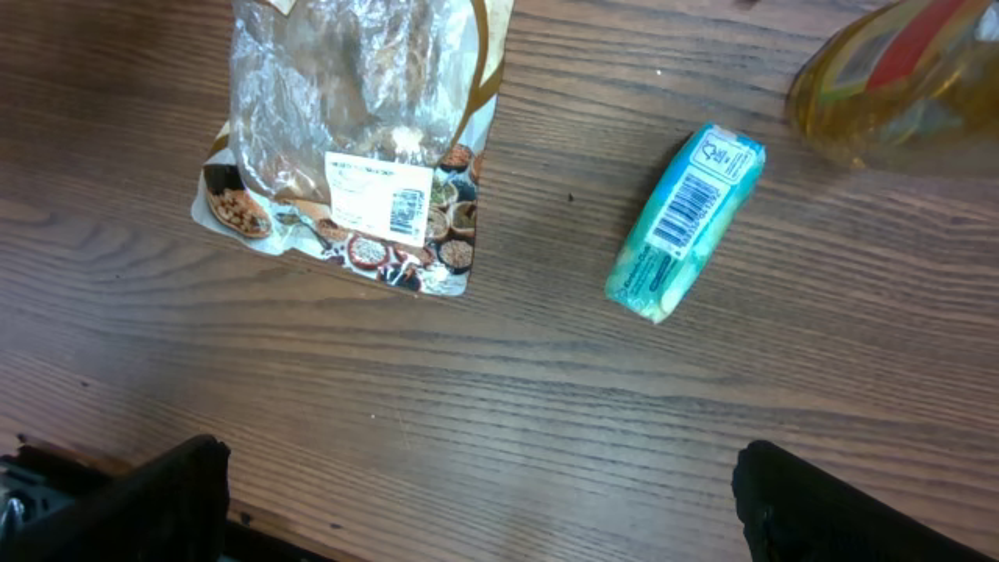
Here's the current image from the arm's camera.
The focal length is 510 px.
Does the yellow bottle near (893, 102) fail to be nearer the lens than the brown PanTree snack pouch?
no
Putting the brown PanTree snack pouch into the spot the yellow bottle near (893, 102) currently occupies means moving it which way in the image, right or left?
right
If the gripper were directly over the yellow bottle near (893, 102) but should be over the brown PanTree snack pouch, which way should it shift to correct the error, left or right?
left
